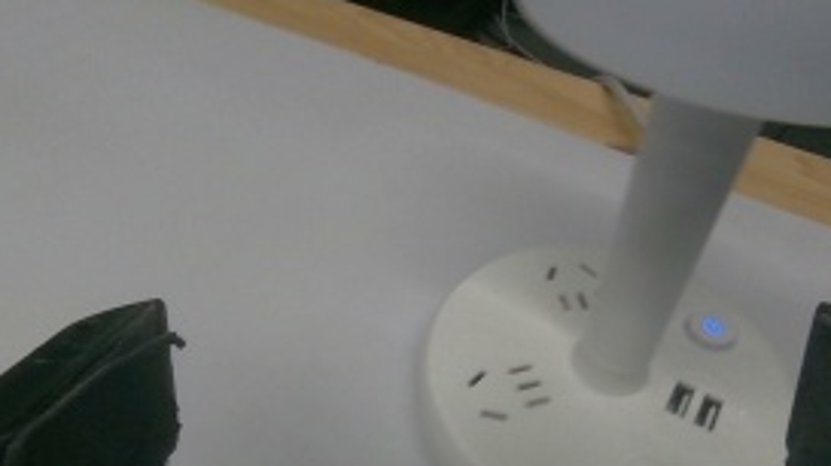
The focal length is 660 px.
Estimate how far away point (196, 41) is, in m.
0.402
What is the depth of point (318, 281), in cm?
26.9
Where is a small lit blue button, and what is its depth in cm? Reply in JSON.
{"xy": [710, 330], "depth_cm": 21.7}
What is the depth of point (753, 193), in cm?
35.1
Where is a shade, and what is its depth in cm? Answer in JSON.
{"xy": [789, 10], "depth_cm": 9.5}
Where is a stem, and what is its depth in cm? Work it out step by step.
Location: (665, 233)
Opposite edges: (615, 231), (695, 261)
Size in pixels = √((695 - 615)² + (261 - 231)²) = 85 px
Physical size ≈ 2.1 cm
Distance from the camera = focal length × physical size / size in pixels = 660 × 2.1 / 85 = 16.3 cm
